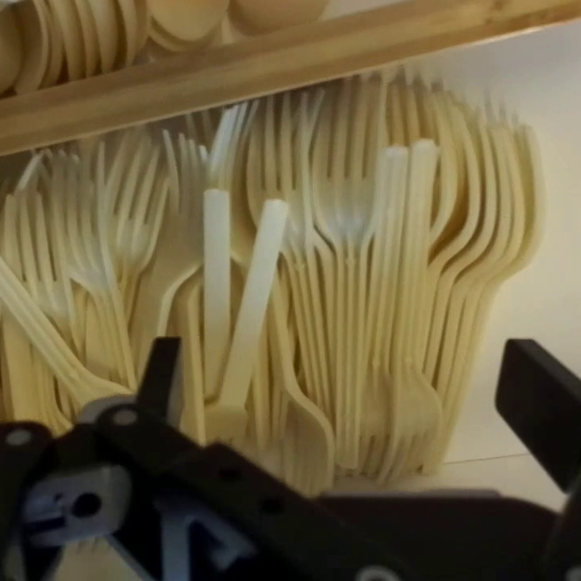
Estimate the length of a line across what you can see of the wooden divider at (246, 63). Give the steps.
True size: about 1.6 cm
Opposite edges: (241, 41), (255, 97)
Apparent size = sqrt((255 - 241)^2 + (97 - 41)^2) = 58 px
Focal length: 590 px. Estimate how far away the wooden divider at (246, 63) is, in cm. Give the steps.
Distance from the camera = focal length * true size / apparent size = 590 * 1.6 / 58 = 16.3 cm
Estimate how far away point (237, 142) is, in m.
0.213
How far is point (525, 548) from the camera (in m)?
0.084
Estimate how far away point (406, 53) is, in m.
0.163
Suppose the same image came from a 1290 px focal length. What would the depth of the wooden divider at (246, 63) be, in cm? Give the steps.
Distance from the camera = focal length * true size / apparent size = 1290 * 1.6 / 58 = 35.6 cm
